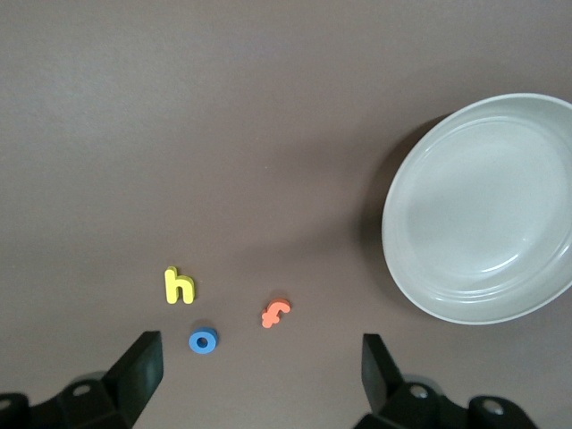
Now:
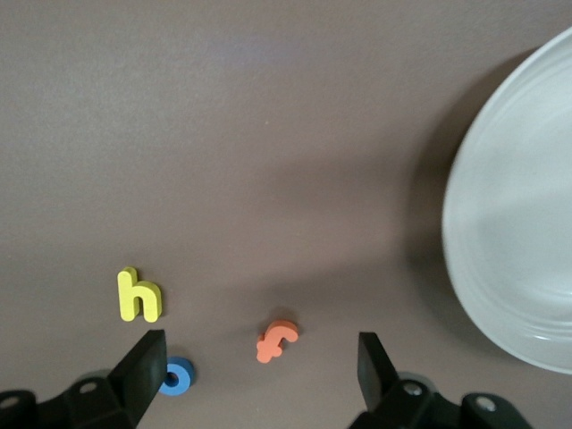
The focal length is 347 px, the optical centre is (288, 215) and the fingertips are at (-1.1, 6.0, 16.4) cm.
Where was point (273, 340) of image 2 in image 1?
[273, 312]
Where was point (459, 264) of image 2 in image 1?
[391, 249]
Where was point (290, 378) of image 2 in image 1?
[285, 337]
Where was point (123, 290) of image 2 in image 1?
[169, 282]
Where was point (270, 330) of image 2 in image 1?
[270, 305]
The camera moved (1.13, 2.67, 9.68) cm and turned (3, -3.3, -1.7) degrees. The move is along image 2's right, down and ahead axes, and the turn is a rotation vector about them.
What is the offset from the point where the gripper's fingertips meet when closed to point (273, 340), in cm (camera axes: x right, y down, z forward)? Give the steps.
Same point in image 1: (273, 312)
Lens distortion: small
Corrected for the turn = (273, 312) rotated by (-3, 3.3, 1.7) degrees = (290, 332)
Disparity in x = 290 - 273 = 17 px
Pixels from centre = 290 - 288 = 2 px
Depth = (focal length × move right - pixels from centre × move ahead) / disparity = (347 × 1.13 - 2 × 9.68) / 17 = (392.11 - 19.36) / 17 = 372.75 / 17 = 21.9 cm
Right of the camera = (x - centre x) × depth / focal length = (273 - 288) × 21.9 / 347 = -0.9 cm
Down from the camera = (y - centre y) × depth / focal length = (340 - 215) × 21.9 / 347 = 7.9 cm
From the fingertips = (right, down, depth) - fingertips = (-0.9, 7.9, 21.9) - (-1.1, 6.0, 16.4) = (0.2, 1.9, 5.5) cm
Between the fingers? no
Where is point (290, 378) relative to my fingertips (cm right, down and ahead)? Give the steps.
Same point in image 1: (285, 337)
Lens distortion: small
Corrected for the turn = (285, 337) rotated by (-3, 3.3, 1.7) degrees = (301, 358)
Disparity in y = 358 - 378 = -20 px
Pixels from centre = 358 - 215 = 143 px
Depth = (focal length × move down - pixels from centre × move ahead) / disparity = (347 × 2.67 - 143 × 9.68) / (-20) = (926.49 - 1384.24) / (-20) = -457.75 / (-20) = 22.9 cm
Right of the camera = (x - centre x) × depth / focal length = (290 - 288) × 22.9 / 347 = 0.1 cm
Down from the camera = (y - centre y) × depth / focal length = (378 - 215) × 22.9 / 347 = 10.8 cm
From the fingertips = (right, down, depth) - fingertips = (0.1, 10.8, 22.9) - (-1.1, 6.0, 16.4) = (1.2, 4.8, 6.5) cm
Between the fingers? no
